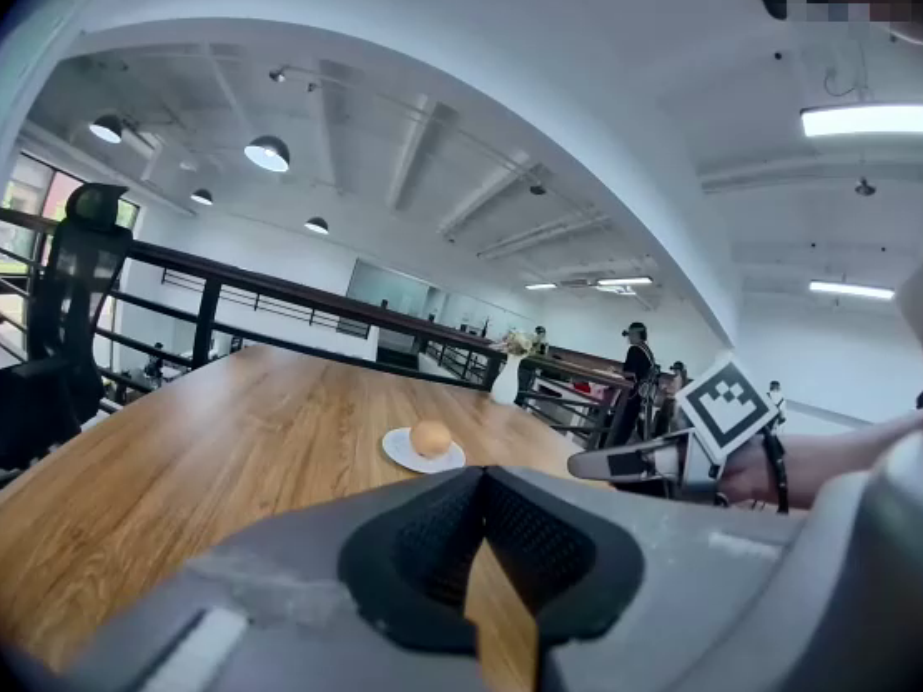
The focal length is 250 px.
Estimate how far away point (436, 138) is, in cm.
320.3
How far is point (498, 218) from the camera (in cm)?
472.0
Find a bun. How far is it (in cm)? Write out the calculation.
Location: (429, 438)
Endpoints: (411, 439), (453, 439)
Size in pixels = 453 - 411 = 42 px
Physical size ≈ 7.1 cm
Distance = focal length · physical size / size in pixels = 250 · 7.1 / 42 = 42.3 cm
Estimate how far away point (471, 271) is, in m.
6.044
